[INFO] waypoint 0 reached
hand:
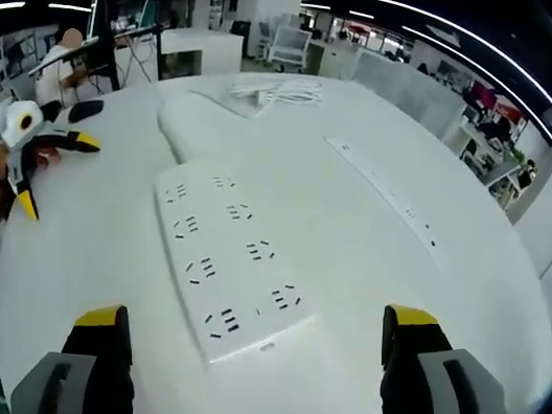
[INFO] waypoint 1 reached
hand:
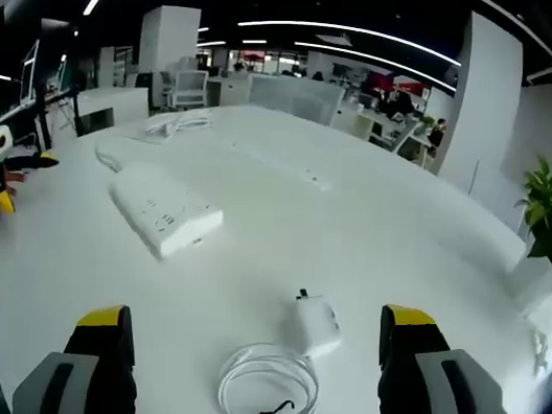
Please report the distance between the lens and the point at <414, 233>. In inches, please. 13.7
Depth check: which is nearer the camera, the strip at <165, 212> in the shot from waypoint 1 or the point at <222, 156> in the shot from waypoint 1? strip at <165, 212> in the shot from waypoint 1
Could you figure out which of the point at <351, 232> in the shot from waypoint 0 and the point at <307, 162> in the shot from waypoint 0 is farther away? point at <307, 162> in the shot from waypoint 0
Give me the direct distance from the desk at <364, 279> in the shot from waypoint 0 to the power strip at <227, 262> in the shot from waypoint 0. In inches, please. 5.7
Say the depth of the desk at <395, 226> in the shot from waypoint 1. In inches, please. 13.9
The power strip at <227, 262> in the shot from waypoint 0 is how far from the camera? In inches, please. 6.6
